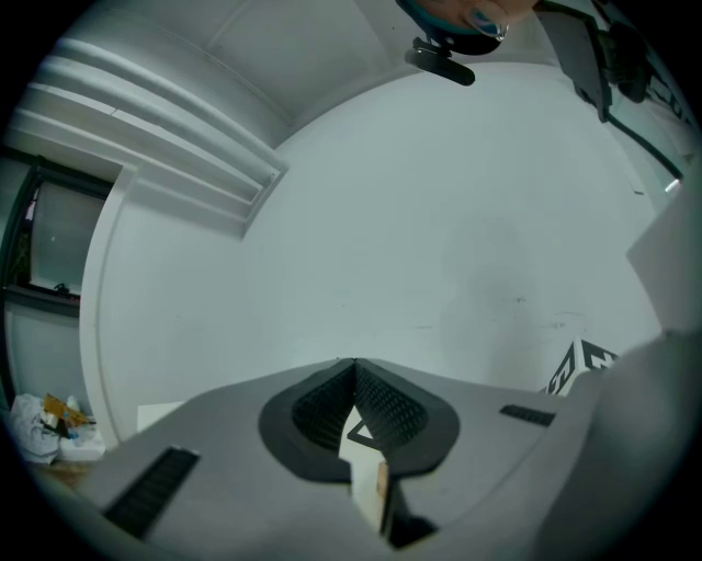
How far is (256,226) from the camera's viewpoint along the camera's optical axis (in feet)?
3.45

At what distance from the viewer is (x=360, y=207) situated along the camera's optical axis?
0.62 m

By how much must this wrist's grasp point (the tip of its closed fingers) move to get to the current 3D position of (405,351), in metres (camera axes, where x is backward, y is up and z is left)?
(-0.345, -0.162, -0.153)

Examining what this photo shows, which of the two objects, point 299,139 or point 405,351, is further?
point 299,139

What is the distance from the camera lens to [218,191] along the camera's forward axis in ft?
3.15

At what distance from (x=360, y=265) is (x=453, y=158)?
523 millimetres

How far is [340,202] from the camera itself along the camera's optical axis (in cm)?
67.8

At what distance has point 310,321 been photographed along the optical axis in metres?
0.65

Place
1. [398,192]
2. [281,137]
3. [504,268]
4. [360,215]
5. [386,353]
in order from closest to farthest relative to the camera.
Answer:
1. [504,268]
2. [386,353]
3. [398,192]
4. [360,215]
5. [281,137]

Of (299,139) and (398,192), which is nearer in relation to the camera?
(398,192)

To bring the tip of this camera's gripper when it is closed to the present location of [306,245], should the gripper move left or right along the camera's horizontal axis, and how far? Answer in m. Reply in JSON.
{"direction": "left", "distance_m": 0.212}

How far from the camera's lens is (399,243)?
519mm

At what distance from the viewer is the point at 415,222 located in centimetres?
50.2

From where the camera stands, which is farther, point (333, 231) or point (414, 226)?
point (333, 231)

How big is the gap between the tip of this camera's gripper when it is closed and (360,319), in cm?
44.4

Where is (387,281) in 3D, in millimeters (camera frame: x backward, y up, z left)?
(-520, -7, -117)

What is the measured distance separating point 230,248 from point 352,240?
39.74 inches

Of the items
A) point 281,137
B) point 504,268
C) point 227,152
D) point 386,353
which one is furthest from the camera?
point 281,137

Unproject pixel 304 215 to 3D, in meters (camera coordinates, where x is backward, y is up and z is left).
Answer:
(-0.786, 0.321, 0.235)

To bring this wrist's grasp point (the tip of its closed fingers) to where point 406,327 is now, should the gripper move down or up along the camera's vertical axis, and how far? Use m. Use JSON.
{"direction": "down", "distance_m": 0.090}

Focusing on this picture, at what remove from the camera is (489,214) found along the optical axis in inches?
15.12

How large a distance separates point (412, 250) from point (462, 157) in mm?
400

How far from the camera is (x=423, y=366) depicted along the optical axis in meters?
0.42

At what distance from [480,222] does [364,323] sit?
47.8 centimetres

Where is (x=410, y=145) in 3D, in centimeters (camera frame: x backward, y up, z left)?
(-55.0, 55.2, -24.5)

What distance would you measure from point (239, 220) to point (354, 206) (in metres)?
1.05

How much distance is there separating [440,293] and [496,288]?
154mm
